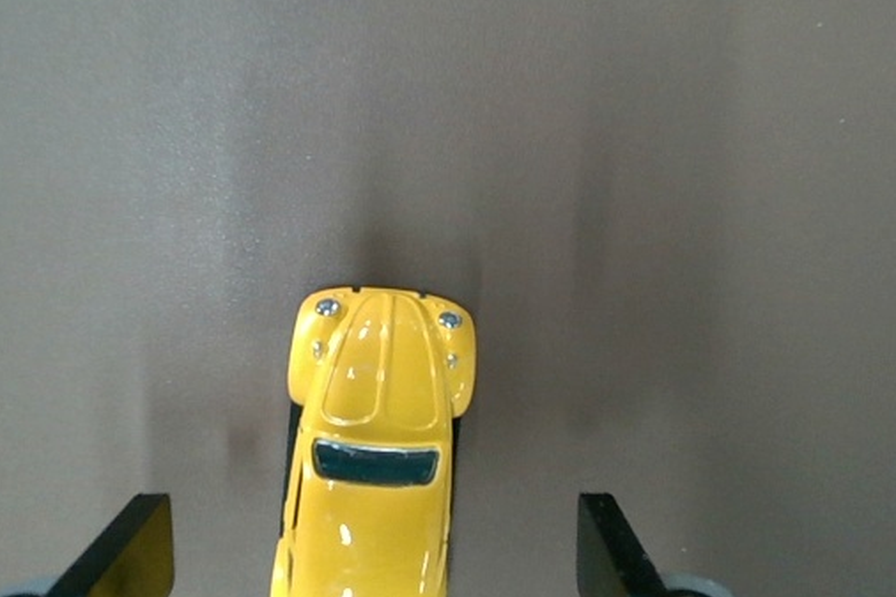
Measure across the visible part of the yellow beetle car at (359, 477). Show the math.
True span ≈ 3.8 cm
Opposite edges: (287, 472), (452, 485)
Span in pixels = √((452 − 287)² + (485 − 472)²) = 166 px
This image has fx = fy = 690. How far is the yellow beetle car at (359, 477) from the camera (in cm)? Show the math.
Distance from the camera = focal length × true span / span in pixels = 690 × 3.8 / 166 = 15.8 cm
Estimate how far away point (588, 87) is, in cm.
18.3
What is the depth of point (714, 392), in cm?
19.2
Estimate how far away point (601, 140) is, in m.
0.185
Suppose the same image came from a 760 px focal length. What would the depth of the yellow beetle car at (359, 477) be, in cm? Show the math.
Distance from the camera = focal length × true span / span in pixels = 760 × 3.8 / 166 = 17.4 cm
